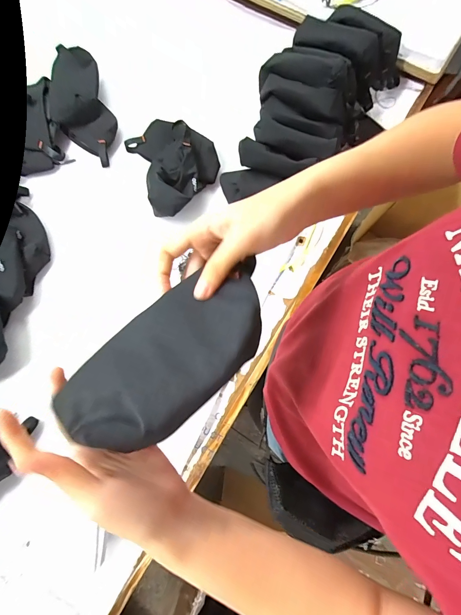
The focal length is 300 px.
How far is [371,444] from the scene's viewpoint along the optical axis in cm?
19.2

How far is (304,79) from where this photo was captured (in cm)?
56.4

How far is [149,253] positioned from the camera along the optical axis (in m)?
0.667

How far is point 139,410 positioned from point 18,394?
526 millimetres

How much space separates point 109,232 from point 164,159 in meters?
0.198

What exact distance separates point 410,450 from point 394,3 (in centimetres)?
112.6

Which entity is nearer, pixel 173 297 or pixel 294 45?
pixel 173 297

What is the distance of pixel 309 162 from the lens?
1.872ft

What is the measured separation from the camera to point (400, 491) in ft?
0.547

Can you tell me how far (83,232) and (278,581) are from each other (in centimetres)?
67.0

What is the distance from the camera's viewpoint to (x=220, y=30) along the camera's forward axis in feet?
2.665

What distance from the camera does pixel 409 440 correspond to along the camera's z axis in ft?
0.558

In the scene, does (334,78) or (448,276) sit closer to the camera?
(448,276)

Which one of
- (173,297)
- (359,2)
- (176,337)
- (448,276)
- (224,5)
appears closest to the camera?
(448,276)

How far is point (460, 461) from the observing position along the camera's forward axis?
150 millimetres

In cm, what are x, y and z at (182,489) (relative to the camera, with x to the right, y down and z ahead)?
(-4.0, 15.0, 24.5)

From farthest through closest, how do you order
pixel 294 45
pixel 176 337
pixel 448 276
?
1. pixel 294 45
2. pixel 176 337
3. pixel 448 276

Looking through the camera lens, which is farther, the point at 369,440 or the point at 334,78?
the point at 334,78

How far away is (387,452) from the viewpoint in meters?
0.179

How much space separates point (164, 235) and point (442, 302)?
22.55 inches

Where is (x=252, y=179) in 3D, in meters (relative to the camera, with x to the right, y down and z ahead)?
(0.045, -0.259, 0.599)

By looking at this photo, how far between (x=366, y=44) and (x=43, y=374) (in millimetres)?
895

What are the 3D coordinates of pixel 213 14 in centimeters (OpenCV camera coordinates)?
(-4.6, -77.5, 78.4)
